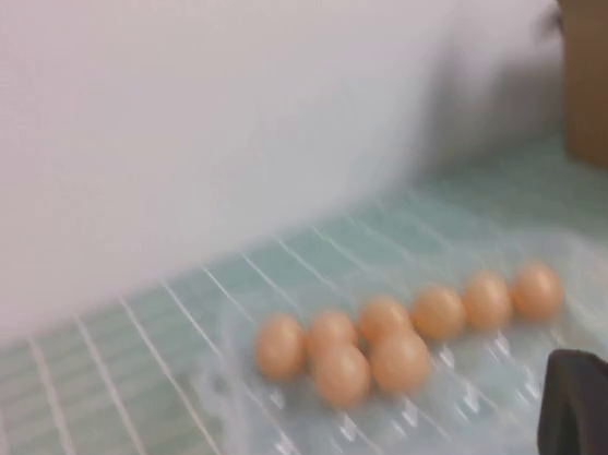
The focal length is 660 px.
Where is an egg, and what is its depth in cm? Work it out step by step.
Pixel: (398, 360)
Edge pixels: (393, 332), (407, 393)
Apparent size = √((407 - 393)² + (393 - 332)²) = 63 px
Actual size ≈ 4.9 cm
Distance from the camera = focal length · actual size / apparent size = 660 · 4.9 / 63 = 51.3 cm
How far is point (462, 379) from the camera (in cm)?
52.7
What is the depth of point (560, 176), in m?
0.871
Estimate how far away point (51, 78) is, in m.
0.625
